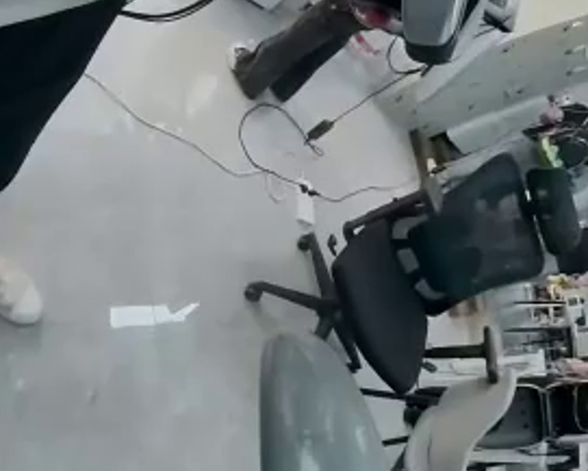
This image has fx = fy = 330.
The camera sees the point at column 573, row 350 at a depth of 2.49 m.
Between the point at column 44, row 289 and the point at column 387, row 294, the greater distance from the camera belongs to the point at column 387, row 294.
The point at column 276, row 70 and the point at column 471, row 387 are 1.45 m apart.
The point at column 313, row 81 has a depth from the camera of 2.03 m.
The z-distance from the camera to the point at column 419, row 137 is 3.01 m.
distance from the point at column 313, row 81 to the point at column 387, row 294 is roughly 1.53 m
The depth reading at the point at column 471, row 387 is 0.88 m.
